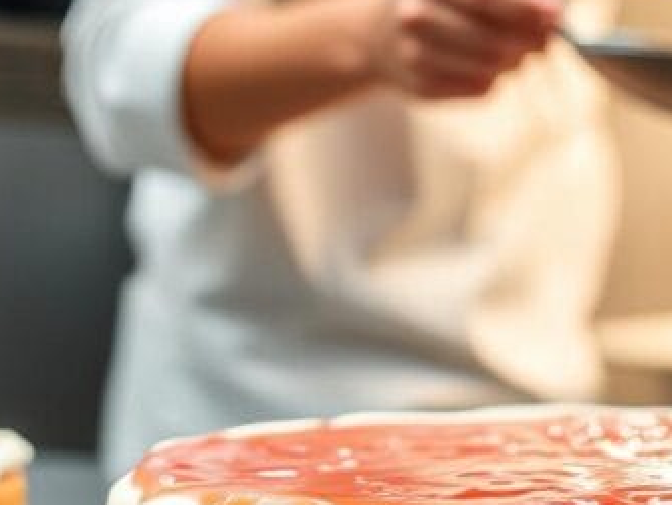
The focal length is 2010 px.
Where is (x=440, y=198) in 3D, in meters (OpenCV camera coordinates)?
(0.11, -0.05, 2.05)

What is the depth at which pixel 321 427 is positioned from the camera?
2.93 ft

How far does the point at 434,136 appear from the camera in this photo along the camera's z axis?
80.9 inches

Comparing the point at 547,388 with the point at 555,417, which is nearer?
the point at 555,417

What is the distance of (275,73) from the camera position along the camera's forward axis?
66.3 inches

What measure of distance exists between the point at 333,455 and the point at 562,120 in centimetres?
140

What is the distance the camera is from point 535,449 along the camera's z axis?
31.5 inches

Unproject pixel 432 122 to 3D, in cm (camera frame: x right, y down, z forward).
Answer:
(10, -13, 206)

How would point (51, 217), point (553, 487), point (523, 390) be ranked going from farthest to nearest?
point (51, 217) → point (523, 390) → point (553, 487)

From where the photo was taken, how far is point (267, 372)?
201 cm

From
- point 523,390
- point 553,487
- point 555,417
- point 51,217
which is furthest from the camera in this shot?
point 51,217

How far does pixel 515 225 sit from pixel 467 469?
4.39 ft

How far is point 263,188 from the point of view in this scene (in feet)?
6.57

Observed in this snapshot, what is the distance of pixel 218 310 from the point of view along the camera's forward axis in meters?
2.05

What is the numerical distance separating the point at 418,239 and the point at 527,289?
12cm

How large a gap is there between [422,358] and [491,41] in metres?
0.58

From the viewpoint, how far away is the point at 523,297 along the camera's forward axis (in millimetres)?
2058

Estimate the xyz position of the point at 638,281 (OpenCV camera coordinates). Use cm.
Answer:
(32, 3, 216)

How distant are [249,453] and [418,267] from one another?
1.21 metres

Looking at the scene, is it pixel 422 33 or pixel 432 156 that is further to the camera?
pixel 432 156

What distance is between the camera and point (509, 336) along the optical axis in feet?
6.64

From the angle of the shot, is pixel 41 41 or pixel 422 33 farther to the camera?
pixel 41 41

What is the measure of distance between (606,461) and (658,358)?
1.41 meters
